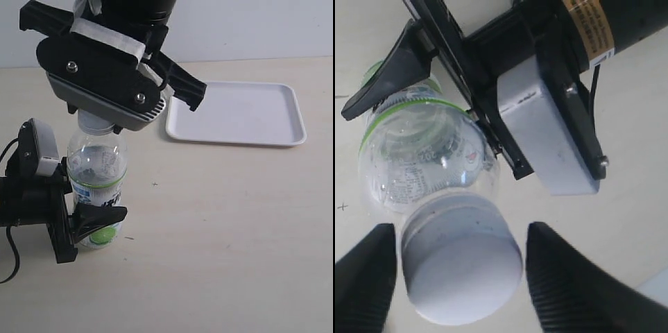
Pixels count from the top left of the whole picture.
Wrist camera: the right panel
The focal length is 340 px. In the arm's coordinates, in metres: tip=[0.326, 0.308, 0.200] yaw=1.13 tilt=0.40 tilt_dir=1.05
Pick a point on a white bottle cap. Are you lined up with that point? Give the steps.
White bottle cap: pixel (463, 266)
Where the gripper would land: (463, 250)
Error right in the image ≈ -0.004 m
Error up in the image ≈ 0.001 m
Image right, in the arm's axes = (cos(yaw), sin(yaw)) = (cos(1.13), sin(1.13)) = (0.427, 0.904)
Image up, in the arm's axes = (-sin(yaw), cos(yaw)) = (-0.904, 0.427)
Move = error right * image right + error up * image up = -0.004 * (0.427, 0.904) + 0.001 * (-0.904, 0.427) = (-0.003, -0.003) m
New position = tip + move = (0.326, 0.308) + (-0.003, -0.003) = (0.323, 0.305) m
Length of the move = sqrt((-0.003)^2 + (-0.003)^2) = 0.004 m
Lined up (within 0.02 m)? 0.004 < 0.02, so yes
